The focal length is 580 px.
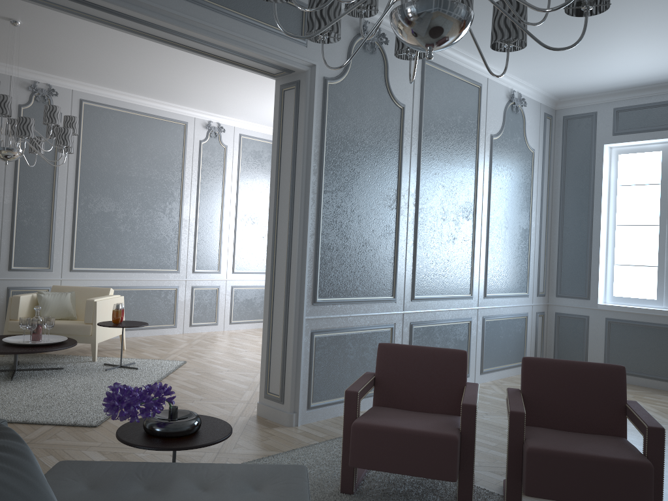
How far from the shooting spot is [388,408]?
2.80m

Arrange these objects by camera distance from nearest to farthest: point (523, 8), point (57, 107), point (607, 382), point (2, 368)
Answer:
point (523, 8) → point (607, 382) → point (57, 107) → point (2, 368)

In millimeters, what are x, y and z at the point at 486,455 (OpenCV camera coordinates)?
(840, 1184, 3191)

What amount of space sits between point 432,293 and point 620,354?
2.20 m

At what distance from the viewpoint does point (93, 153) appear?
6270 millimetres

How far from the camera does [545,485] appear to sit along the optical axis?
219cm

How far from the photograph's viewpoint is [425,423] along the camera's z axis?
2501 mm

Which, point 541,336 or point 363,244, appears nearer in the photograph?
point 363,244

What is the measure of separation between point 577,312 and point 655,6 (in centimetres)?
301

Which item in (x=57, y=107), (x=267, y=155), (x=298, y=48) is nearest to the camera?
(x=298, y=48)

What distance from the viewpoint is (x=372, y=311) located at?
159 inches

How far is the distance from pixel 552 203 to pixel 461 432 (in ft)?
13.4

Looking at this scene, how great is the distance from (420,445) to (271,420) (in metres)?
1.51

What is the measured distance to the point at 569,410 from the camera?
262cm

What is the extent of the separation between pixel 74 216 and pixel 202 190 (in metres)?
1.60

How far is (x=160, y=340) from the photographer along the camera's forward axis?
647 centimetres

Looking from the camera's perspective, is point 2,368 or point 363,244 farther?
point 2,368

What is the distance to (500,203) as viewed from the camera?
522 centimetres

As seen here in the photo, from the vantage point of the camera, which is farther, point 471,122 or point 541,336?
point 541,336

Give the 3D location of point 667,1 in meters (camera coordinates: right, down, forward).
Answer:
(2.08, -1.49, 3.62)

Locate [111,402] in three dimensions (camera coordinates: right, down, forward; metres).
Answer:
(-0.70, 0.51, 1.82)

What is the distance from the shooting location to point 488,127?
5.05 metres

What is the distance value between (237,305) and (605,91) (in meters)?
4.95
